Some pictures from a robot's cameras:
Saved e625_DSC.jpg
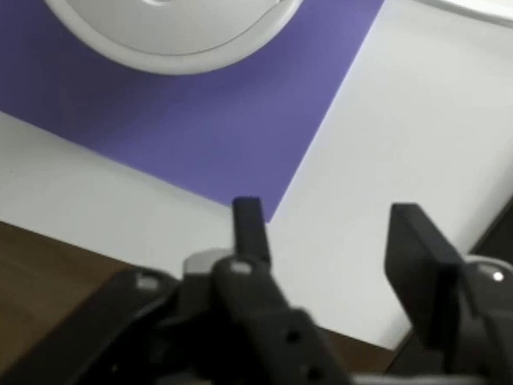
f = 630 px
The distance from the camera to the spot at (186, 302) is 123 mm.
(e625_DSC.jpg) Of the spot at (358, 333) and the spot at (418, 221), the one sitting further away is the spot at (358, 333).
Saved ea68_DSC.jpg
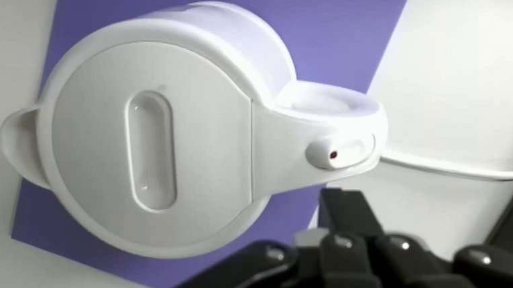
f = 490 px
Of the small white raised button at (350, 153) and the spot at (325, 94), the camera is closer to the small white raised button at (350, 153).
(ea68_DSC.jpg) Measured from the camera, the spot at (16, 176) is 454 mm away.
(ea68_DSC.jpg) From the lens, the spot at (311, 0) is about 386 mm away.
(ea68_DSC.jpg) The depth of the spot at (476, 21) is 380 mm.
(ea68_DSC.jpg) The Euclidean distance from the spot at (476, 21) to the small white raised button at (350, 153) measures 204 mm.
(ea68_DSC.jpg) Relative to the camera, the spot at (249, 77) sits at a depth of 231 mm.
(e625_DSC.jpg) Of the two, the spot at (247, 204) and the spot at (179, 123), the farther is the spot at (179, 123).
